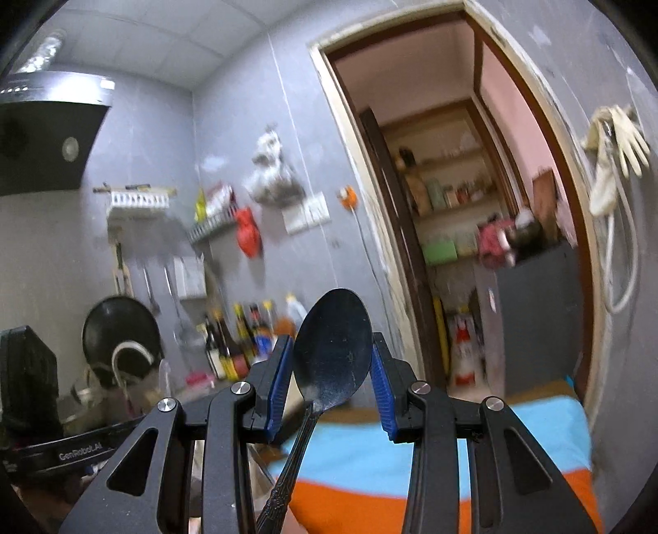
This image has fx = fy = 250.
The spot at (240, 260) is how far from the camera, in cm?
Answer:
100.7
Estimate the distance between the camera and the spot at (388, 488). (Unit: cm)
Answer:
24.2
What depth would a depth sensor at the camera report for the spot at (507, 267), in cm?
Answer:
85.7
